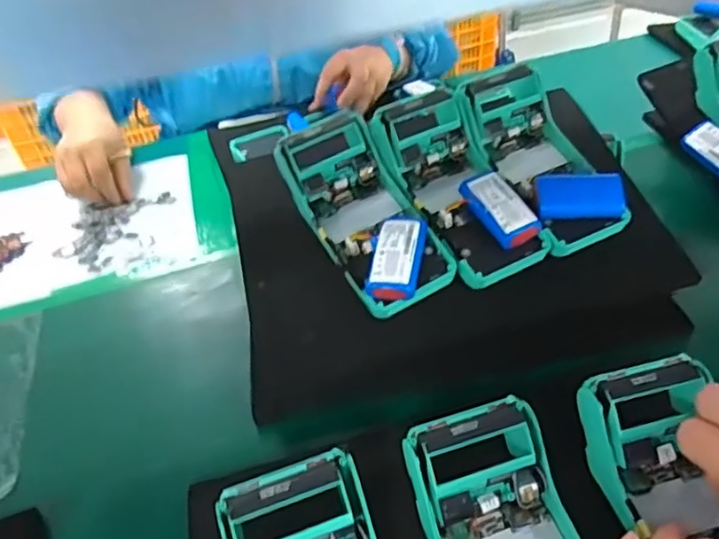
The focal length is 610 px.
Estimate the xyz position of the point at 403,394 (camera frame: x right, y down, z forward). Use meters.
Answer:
(0.036, 0.101, 0.489)

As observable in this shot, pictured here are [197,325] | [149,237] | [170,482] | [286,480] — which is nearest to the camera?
[286,480]

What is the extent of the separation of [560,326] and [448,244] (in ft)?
0.39

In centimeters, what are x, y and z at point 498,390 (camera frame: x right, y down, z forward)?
(11.3, 9.9, 49.1)

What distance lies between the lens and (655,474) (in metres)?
0.36

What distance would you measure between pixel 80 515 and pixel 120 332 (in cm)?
16.9

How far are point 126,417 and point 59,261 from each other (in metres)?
0.24

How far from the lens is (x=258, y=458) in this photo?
440 mm

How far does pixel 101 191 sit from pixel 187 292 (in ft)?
0.66

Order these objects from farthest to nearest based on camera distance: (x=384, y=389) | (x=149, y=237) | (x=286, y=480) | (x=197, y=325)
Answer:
(x=149, y=237) → (x=197, y=325) → (x=384, y=389) → (x=286, y=480)

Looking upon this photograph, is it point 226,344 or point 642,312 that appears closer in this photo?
point 642,312

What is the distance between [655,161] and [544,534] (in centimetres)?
49.9

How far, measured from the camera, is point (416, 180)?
20.34 inches

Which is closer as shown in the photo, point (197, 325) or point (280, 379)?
point (280, 379)

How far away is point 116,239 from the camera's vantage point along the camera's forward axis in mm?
666

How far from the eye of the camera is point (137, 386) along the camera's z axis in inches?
19.65

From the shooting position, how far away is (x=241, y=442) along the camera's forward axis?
17.78 inches

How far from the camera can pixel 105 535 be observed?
15.78 inches

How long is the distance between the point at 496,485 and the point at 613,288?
213 millimetres

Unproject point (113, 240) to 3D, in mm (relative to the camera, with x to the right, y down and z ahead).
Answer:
(-261, -31, 665)

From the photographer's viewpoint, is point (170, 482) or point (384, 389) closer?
point (170, 482)

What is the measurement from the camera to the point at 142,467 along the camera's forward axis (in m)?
0.44

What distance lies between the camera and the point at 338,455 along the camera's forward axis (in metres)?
0.34
